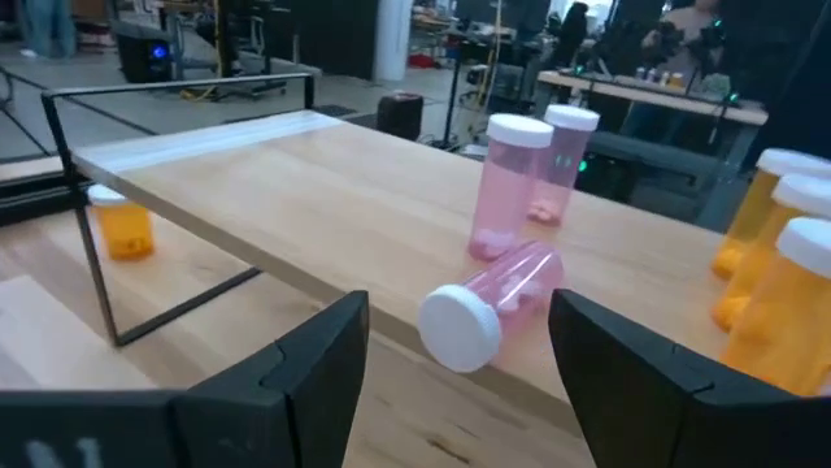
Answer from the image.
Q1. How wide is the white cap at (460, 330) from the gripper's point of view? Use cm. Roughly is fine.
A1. 3 centimeters

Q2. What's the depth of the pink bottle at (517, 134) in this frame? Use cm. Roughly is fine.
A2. 18 centimeters

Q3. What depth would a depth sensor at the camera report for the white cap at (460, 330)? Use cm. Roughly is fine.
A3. 13 centimeters

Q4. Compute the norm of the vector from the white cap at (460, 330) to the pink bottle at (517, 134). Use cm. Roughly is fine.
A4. 9 centimeters

